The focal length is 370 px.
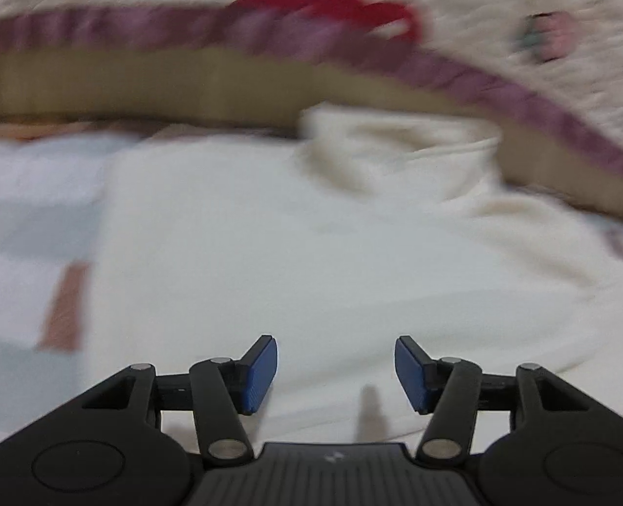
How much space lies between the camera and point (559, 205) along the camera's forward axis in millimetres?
423

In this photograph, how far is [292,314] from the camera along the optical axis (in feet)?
0.68

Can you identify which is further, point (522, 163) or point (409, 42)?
point (522, 163)

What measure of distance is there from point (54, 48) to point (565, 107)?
0.57 meters

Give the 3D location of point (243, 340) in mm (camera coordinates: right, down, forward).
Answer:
(-38, 48, 196)

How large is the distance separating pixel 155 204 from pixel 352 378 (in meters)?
0.18

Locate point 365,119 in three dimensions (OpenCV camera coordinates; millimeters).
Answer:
(50, -127, 330)

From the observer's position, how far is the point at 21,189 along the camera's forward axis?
26.0 centimetres

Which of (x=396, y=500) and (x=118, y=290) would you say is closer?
(x=396, y=500)

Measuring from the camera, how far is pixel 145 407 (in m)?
0.07

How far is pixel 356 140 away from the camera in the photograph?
321 millimetres

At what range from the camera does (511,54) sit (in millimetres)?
295

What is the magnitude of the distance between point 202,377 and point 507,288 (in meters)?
0.23

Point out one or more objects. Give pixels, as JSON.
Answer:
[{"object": "tan band", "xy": [181, 88]}]

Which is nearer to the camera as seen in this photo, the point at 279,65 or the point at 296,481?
the point at 296,481

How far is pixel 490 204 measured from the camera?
309mm

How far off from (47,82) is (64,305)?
0.28 meters

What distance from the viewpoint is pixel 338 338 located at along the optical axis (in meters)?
0.20
